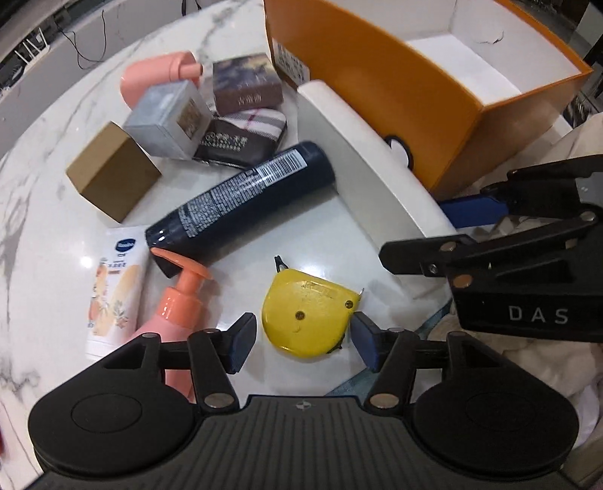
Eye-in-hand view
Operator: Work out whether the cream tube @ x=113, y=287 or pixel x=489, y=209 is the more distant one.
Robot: the cream tube @ x=113, y=287
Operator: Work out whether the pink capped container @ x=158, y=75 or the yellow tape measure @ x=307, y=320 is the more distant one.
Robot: the pink capped container
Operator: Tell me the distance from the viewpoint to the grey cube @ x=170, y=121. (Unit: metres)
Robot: around 0.163 metres
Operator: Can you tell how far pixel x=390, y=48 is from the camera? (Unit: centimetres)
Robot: around 10.9 centimetres
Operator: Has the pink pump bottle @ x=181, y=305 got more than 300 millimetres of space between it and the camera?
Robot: no
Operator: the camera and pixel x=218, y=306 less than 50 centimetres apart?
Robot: yes
